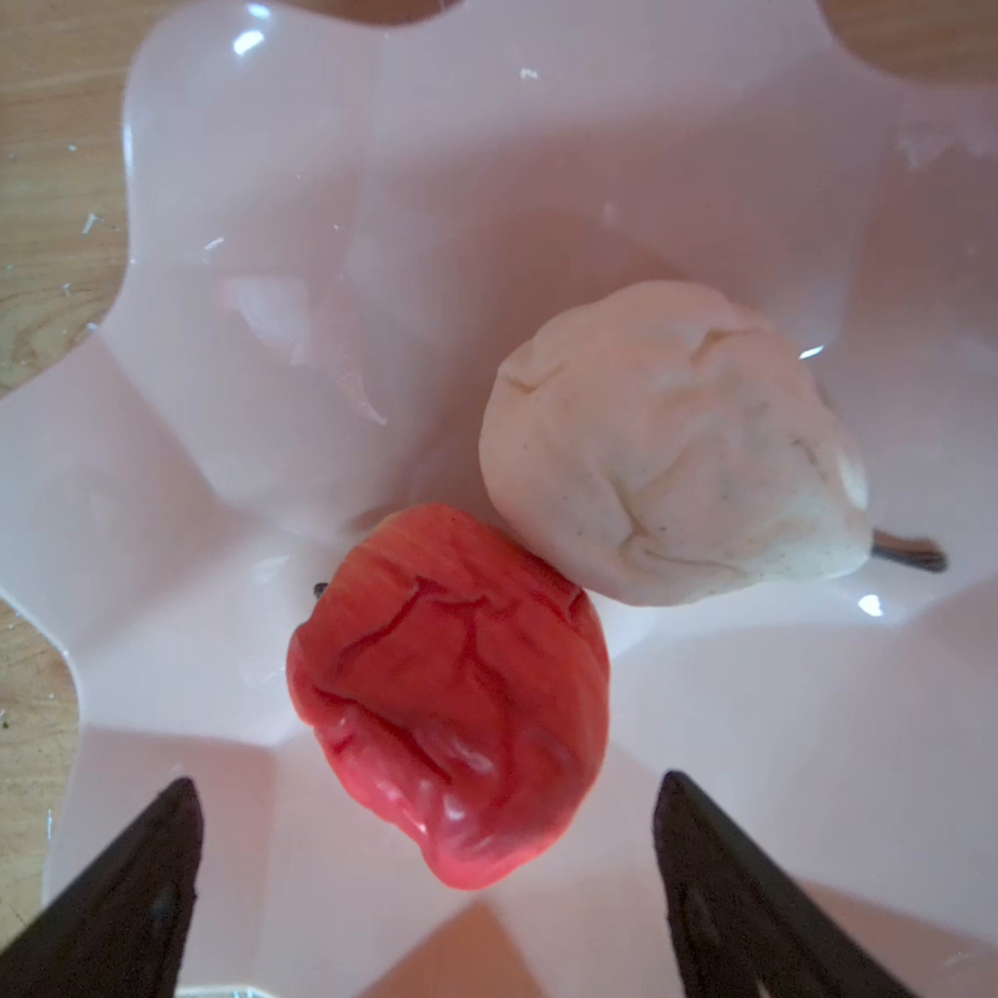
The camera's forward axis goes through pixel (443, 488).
1. How many cm is the creased cream pear from the camera along each axis? The axes are x right, y down, z forward; give signed x, y, z.
(4.4, -0.5, 10.1)
2. Hey, could you tell me where the wrinkled red apple sits relative to the gripper camera? Give me x, y, z in cm, with the axes defined as x right, y down, z forward.
(0.3, 3.8, 10.9)
